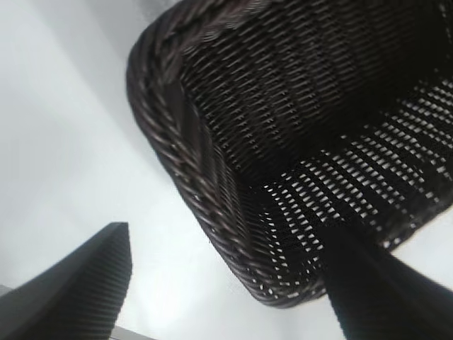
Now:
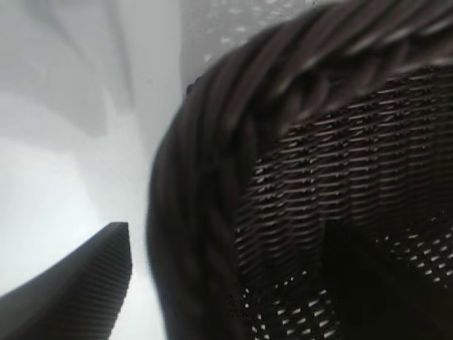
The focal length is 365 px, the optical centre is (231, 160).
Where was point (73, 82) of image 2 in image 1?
[102, 79]
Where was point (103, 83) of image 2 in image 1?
[118, 74]
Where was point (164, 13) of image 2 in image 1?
[140, 21]
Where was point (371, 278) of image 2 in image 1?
on the gripper
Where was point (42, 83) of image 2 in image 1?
[85, 84]
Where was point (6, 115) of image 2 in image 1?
[72, 108]
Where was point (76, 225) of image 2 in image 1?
[130, 168]
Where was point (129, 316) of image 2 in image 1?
[182, 224]
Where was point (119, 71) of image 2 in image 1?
[125, 65]
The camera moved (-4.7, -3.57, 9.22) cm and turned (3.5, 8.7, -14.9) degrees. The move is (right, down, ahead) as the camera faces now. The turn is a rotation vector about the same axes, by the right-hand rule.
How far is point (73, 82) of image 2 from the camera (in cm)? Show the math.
Match in image 1: (102, 79)
Lens distortion: small
Corrected for the turn = (102, 79) rotated by (-3.5, -8.7, 14.9) degrees = (63, 58)
Parallax in y = 58 - 82 = -24 px
Pixels from centre = 58 - 160 = -102 px
Depth = (focal length * move down - pixels from centre * move ahead) / parallax = (365 * (-3.57) - (-102) * 9.22) / (-24) = (-1303.05 - (-940.44)) / (-24) = -362.61 / (-24) = 15.1 cm
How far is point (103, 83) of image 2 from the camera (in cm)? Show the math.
Match in image 1: (118, 74)
Lens distortion: small
Corrected for the turn = (118, 74) rotated by (-3.5, -8.7, 14.9) degrees = (82, 59)
Parallax in y = 59 - 83 = -24 px
Pixels from centre = 59 - 160 = -101 px
Depth = (focal length * move down - pixels from centre * move ahead) / parallax = (365 * (-3.57) - (-101) * 9.22) / (-24) = (-1303.05 - (-931.22)) / (-24) = -371.83 / (-24) = 15.5 cm
